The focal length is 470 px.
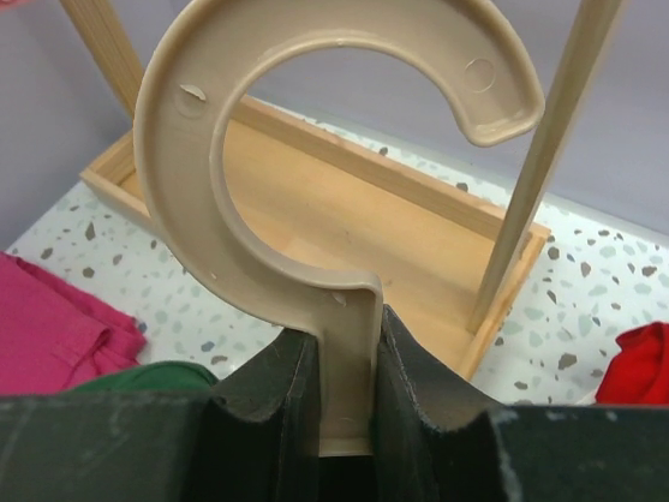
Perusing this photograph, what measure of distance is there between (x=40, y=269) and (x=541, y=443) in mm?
707

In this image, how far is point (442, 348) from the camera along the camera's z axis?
0.521m

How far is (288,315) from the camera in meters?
0.110

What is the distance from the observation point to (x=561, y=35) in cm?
48.5

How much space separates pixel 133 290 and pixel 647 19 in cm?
63.7

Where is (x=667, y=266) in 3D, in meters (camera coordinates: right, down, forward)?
(0.403, 0.018, 0.551)

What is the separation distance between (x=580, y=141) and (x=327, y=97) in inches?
14.96

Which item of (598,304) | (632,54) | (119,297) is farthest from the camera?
(119,297)

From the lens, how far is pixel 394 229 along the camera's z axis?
2.007 ft

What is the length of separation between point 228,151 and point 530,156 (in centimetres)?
51.2

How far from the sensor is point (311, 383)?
85 millimetres

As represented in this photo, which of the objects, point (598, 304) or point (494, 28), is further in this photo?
point (598, 304)

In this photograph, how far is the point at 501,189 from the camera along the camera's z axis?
25.25 inches

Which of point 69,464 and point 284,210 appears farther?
point 284,210

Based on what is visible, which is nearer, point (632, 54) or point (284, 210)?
point (632, 54)

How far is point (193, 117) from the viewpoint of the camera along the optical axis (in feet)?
0.280

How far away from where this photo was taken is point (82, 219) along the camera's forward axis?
679 mm

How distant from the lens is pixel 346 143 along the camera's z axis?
0.638m

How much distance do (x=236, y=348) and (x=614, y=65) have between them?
1.687 ft

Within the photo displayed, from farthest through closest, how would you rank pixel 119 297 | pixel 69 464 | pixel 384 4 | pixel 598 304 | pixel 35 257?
pixel 35 257 → pixel 119 297 → pixel 598 304 → pixel 384 4 → pixel 69 464

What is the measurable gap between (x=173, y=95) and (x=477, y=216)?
0.529 metres

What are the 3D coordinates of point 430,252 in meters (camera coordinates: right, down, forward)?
(0.120, 0.002, 0.588)

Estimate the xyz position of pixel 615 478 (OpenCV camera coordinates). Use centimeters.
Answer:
(1.8, 1.5, 3.0)
